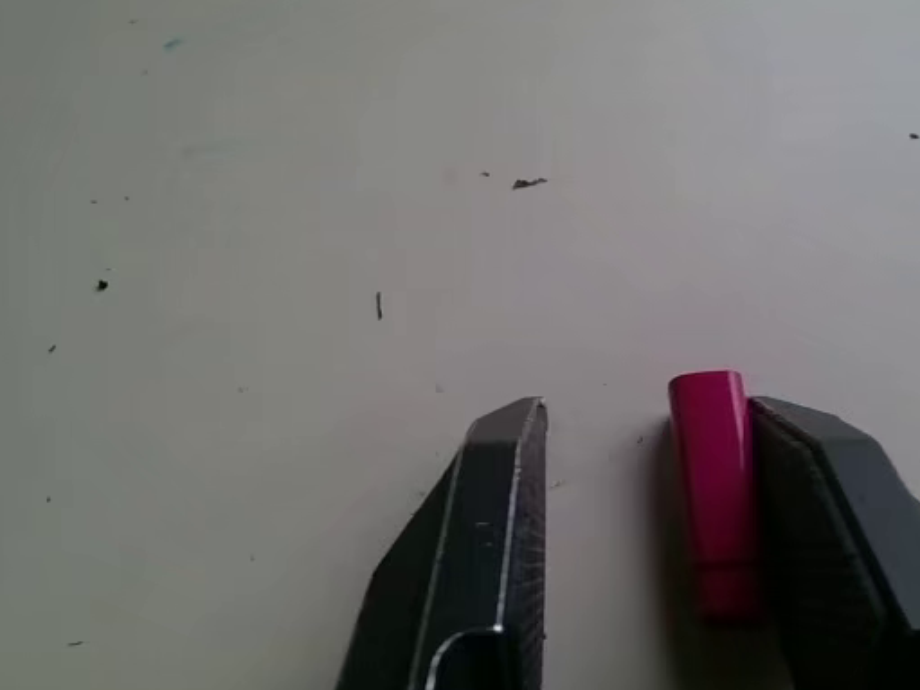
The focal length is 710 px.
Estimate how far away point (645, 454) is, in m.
0.104
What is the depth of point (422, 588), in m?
0.064
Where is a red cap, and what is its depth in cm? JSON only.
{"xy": [712, 489], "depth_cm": 8.6}
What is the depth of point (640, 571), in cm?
9.6
